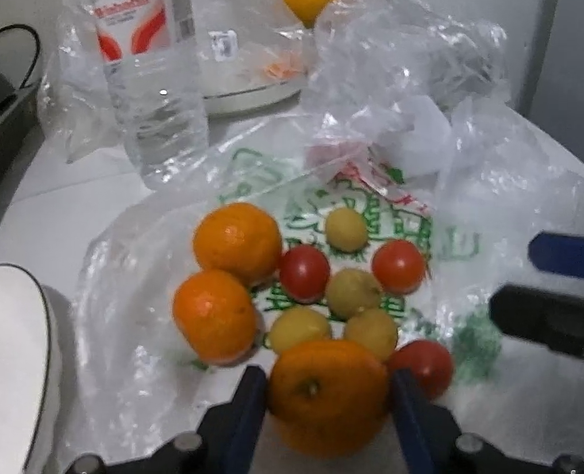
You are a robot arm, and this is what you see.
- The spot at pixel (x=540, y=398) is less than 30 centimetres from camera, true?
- Yes
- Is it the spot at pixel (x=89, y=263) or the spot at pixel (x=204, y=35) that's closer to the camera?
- The spot at pixel (x=89, y=263)
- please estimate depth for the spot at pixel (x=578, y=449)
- ~10.0 centimetres
